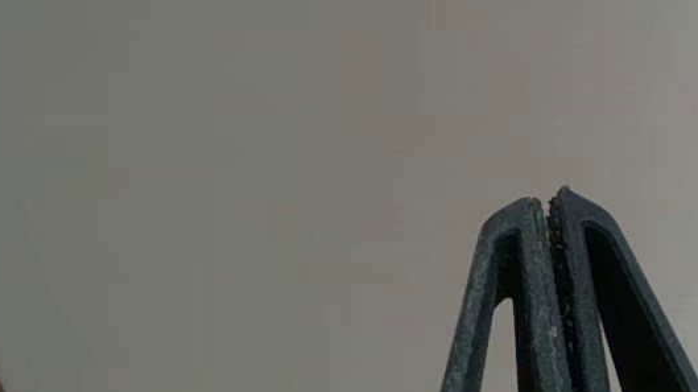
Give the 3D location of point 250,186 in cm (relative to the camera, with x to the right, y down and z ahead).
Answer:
(-6.0, -0.5, 55.8)

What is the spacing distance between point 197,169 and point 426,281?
164mm

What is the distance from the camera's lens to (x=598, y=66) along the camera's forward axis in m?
0.473

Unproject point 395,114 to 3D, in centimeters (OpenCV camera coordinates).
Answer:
(2.9, -4.8, 51.2)

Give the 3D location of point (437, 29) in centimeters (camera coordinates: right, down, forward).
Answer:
(5.0, -9.1, 48.0)

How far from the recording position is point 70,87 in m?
0.545

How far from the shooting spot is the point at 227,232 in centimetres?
58.2

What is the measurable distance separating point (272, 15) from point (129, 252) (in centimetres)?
20.7

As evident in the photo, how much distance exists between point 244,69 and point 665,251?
0.928 ft

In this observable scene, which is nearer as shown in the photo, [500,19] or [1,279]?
[500,19]

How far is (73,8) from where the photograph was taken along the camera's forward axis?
51.7 cm

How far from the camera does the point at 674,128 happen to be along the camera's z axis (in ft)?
1.587

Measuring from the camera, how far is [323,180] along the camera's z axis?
545 millimetres

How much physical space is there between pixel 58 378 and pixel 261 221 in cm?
23.7

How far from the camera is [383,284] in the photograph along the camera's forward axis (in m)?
0.581

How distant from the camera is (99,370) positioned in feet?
2.215

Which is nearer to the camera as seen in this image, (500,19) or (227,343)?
(500,19)

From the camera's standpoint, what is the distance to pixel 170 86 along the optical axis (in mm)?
530

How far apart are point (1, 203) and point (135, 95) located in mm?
137

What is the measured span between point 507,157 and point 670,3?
12.9cm
